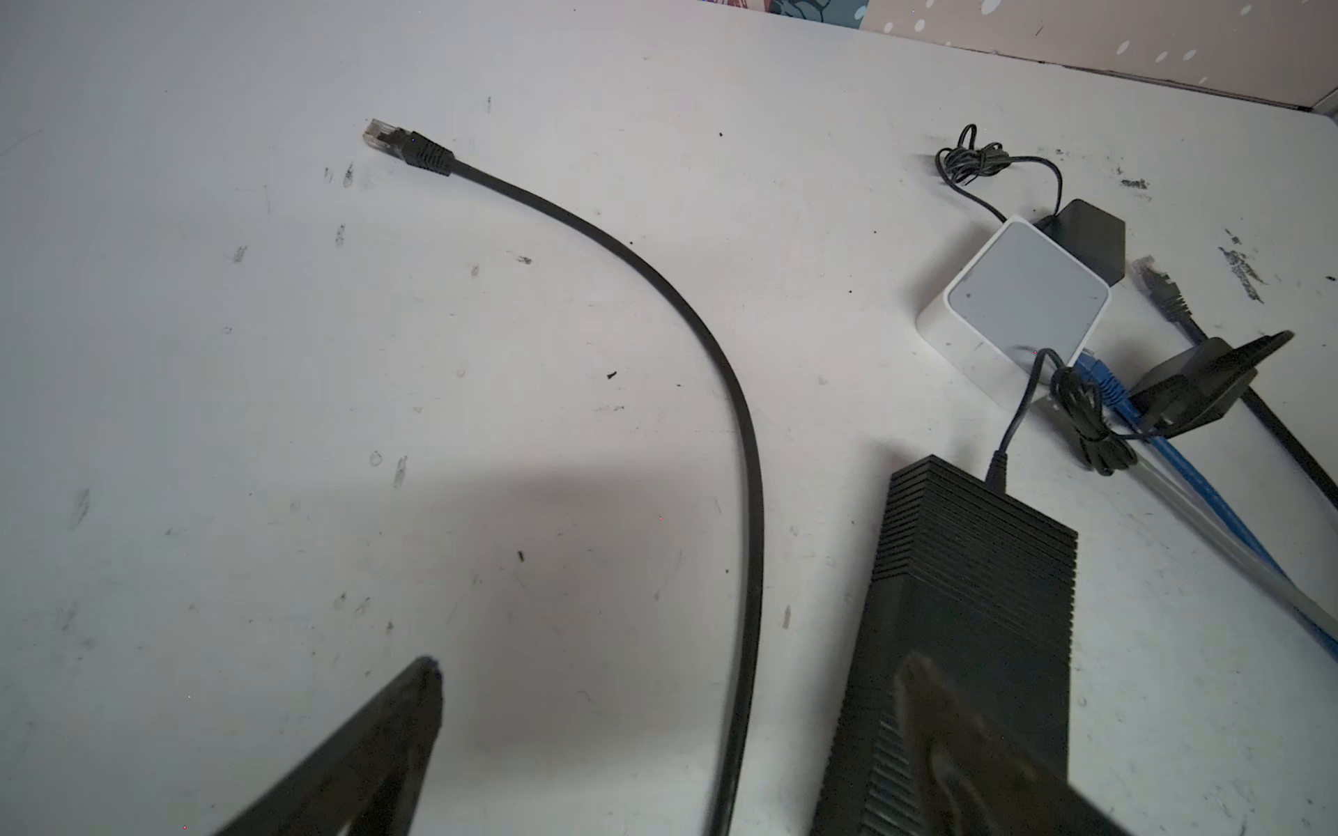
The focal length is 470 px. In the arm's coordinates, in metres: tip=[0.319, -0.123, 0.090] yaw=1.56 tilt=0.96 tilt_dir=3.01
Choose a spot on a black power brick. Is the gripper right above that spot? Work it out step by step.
Black power brick: pixel (971, 579)
Spot straight below the gripper: (621, 678)
Offset right in the image: about 0.126 m
Offset up in the image: about 0.029 m
Image right, in the arm's axes = (cos(yaw), sin(yaw)) = (cos(1.56), sin(1.56)) = (0.011, 1.000)
Image up, in the arm's axes = (-sin(yaw), cos(yaw)) = (-1.000, 0.011)
Move = offset right * image right + offset up * image up = 0.126 * (0.011, 1.000) + 0.029 * (-1.000, 0.011) = (-0.028, 0.126) m
Target = tip + move = (0.319, -0.123) + (-0.028, 0.126) = (0.291, 0.003) m
Distance to move = sqrt((-0.028)^2 + 0.126^2) = 0.129 m
Lined up (within 0.02 m)? 0.129 >= 0.02, so no
